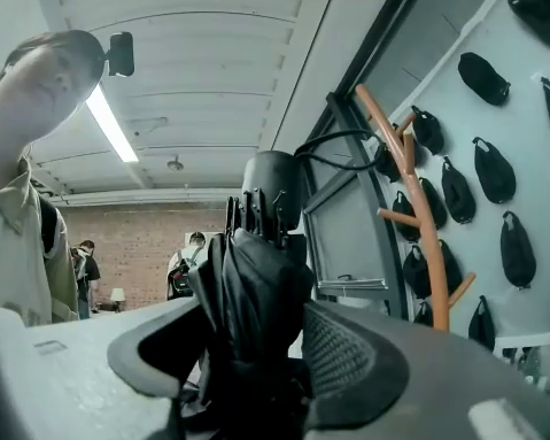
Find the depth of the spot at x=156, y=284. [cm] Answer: 218.2 centimetres
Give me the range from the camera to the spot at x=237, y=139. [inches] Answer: 80.1 inches
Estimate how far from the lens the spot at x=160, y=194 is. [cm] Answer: 231.5 centimetres
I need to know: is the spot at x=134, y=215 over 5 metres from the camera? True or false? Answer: False
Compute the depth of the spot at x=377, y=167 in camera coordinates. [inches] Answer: 38.4 inches
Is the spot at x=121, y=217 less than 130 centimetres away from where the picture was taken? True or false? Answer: False
